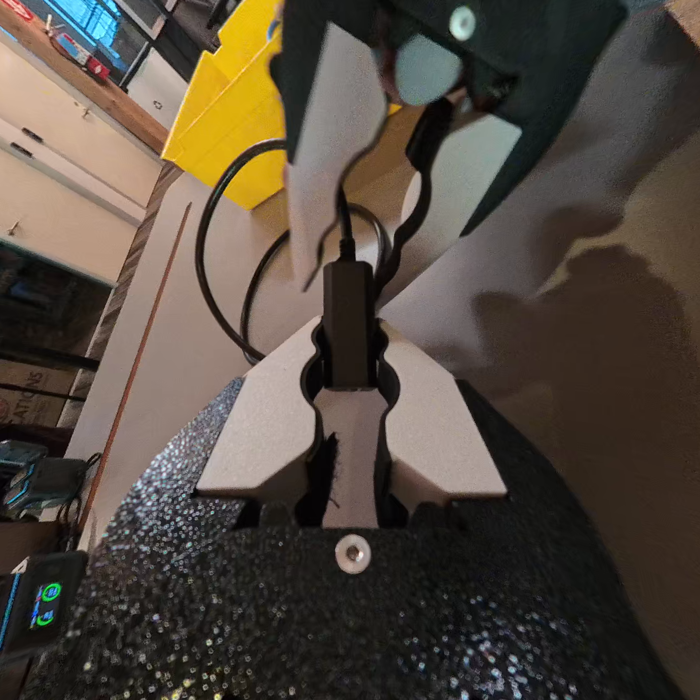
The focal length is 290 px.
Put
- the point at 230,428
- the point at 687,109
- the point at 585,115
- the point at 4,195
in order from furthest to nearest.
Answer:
the point at 4,195 > the point at 585,115 > the point at 687,109 > the point at 230,428

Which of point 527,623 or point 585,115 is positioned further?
point 585,115

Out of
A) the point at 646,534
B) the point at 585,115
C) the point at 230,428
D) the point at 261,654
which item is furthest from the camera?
the point at 585,115

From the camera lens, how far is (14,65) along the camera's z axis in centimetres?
311.8

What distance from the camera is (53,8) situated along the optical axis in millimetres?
3292

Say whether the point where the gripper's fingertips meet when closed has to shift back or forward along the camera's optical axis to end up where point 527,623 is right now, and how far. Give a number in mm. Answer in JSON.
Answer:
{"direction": "back", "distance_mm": 109}

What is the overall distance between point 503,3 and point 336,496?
0.212 metres

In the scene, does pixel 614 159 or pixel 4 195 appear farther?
pixel 4 195

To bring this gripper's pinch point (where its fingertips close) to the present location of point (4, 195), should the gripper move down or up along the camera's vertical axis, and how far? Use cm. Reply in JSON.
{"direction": "up", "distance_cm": 149.6}

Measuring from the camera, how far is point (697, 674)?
0.088 metres

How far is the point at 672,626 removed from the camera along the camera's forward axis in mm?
94

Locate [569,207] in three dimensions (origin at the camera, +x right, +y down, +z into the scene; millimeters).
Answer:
(117, -76, 157)

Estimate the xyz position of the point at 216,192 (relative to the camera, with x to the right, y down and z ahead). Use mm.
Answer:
(-83, -97, 182)

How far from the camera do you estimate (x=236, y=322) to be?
31.3 cm

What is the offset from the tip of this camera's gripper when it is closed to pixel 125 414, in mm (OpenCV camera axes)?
(-302, 104, 243)

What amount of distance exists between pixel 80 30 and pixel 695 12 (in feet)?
19.218

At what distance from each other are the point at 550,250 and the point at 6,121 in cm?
504.4

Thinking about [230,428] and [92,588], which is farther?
[230,428]

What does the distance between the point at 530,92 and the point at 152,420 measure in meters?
0.419

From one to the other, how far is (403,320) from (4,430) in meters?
2.286

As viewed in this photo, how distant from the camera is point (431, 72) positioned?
3.83 inches

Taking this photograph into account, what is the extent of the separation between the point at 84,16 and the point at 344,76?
5850mm

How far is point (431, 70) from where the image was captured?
0.318ft

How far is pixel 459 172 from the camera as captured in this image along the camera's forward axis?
0.112 meters

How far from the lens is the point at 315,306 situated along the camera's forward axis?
0.248 meters

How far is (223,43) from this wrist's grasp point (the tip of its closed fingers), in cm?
46.9

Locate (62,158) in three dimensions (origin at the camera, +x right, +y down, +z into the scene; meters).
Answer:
(-3.210, -2.137, 3.275)
